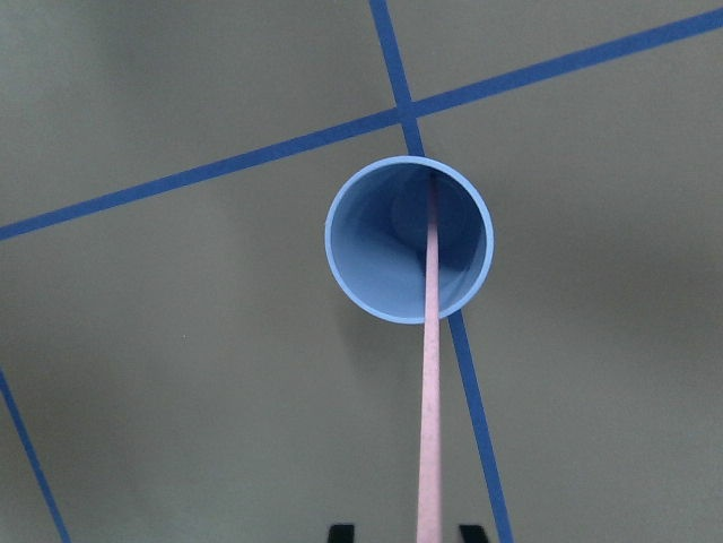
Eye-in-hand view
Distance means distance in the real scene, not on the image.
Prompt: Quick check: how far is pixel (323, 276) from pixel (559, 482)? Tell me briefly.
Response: 219 millimetres

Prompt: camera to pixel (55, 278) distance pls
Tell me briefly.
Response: About 420 millimetres from the camera.

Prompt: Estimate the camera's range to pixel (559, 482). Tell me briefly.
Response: Close to 365 millimetres.

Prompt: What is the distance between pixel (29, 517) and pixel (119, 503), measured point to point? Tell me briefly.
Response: About 106 millimetres.

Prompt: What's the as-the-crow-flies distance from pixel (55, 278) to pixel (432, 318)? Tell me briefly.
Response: roughly 335 millimetres

